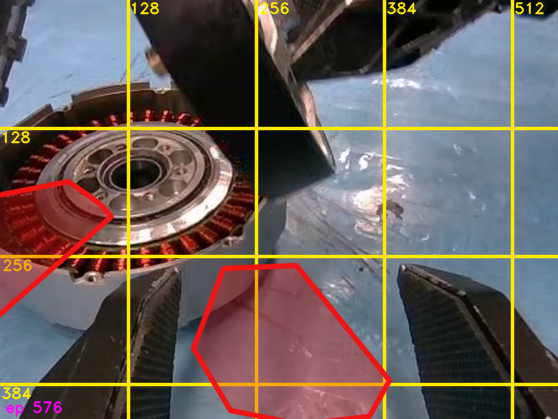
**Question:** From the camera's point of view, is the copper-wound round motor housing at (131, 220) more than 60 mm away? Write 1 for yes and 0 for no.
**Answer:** 1

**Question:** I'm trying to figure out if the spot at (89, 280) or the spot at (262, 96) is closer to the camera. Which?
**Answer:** The spot at (262, 96)

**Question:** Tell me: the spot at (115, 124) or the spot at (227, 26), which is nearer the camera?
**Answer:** The spot at (227, 26)

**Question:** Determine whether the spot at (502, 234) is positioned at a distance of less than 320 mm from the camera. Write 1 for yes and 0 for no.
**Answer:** 1

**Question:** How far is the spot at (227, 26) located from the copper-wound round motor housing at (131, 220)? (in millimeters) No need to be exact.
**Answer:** Approx. 70 mm

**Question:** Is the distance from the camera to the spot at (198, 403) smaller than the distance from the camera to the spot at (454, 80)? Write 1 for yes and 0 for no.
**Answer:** 1

